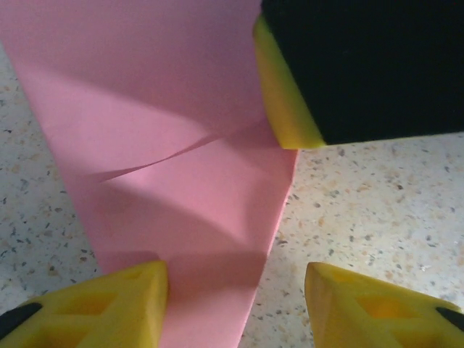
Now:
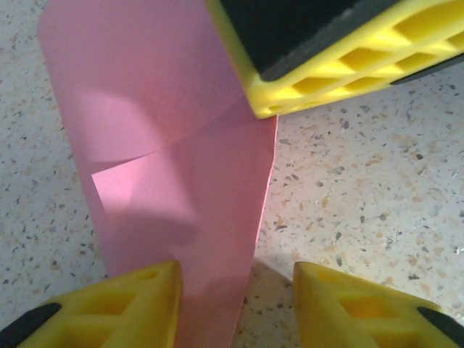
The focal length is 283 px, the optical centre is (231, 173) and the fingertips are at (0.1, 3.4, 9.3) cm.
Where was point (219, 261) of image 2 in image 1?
[224, 270]
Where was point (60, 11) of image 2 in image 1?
out of view
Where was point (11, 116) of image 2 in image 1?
out of view
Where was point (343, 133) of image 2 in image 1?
[339, 160]
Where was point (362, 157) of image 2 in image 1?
[354, 184]
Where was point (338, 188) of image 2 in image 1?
[333, 210]
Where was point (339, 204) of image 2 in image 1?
[333, 224]
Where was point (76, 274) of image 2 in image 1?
[77, 280]
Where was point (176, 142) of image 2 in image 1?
[183, 153]
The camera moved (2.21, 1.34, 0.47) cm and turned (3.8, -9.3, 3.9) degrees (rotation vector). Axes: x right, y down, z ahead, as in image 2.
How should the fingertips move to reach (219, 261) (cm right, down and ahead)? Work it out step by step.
Same point in image 1: (224, 270)
Lens distortion: small
With the camera's turn undone = (224, 270) rotated by (-3.8, 9.3, -3.9) degrees = (278, 291)
Shift in x = 278 − 219 = 59 px
Pixels from centre = 278 − 231 = 47 px
Depth = (focal length × move right − pixels from centre × move ahead) ÷ shift = (283 × 2.21 − 47 × 0.47) ÷ 59 = (625.43 − 22.09) ÷ 59 = 603.34 ÷ 59 = 10.2 cm
Right of the camera = (x − centre x) × depth ÷ focal length = (219 − 231) × 10.2 ÷ 283 = -0.4 cm
Down from the camera = (y − centre y) × depth ÷ focal length = (261 − 173) × 10.2 ÷ 283 = 3.2 cm
From the fingertips = (right, down, depth) − fingertips = (-0.4, 3.2, 10.2) − (0.1, 3.4, 9.3) = (-0.5, -0.2, 0.9) cm
If I closed now, would that point be between the fingertips? maybe
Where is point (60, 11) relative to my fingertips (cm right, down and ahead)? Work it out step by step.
Same point in image 1: out of view, so can't triangulate
Depth by eye ≈ 16.1 cm
Right of the camera ≈ -9.9 cm
Down from the camera ≈ -9.4 cm
From the fingertips = (right, down, depth) − fingertips = (-9.9, -9.4, 16.1) − (0.1, 3.4, 9.3) = (-10.0, -12.8, 6.8) cm
If I closed now, would that point be between the fingertips? no
